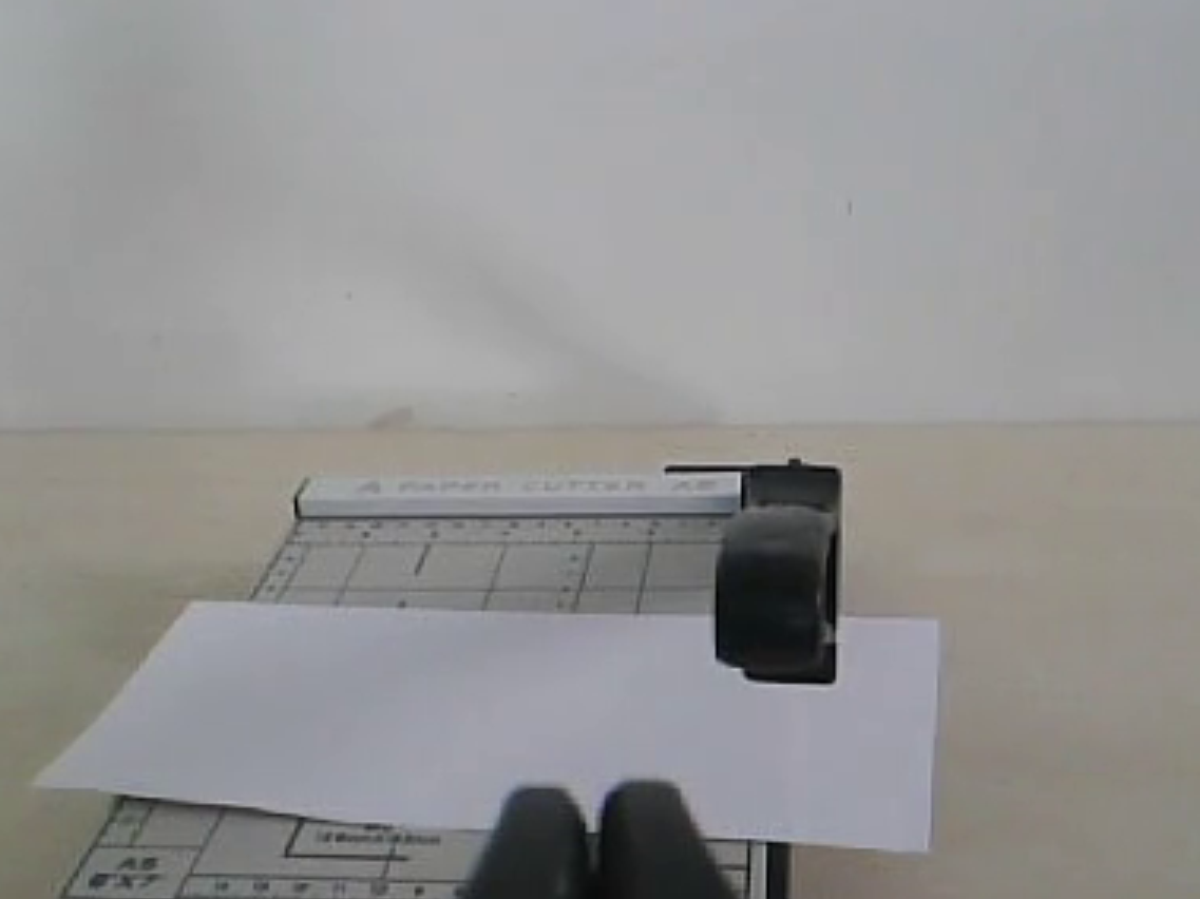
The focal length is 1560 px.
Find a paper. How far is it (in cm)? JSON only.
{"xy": [356, 716], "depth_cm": 45.3}
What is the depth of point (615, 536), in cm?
53.9
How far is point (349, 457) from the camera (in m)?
0.716
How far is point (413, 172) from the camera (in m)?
0.679
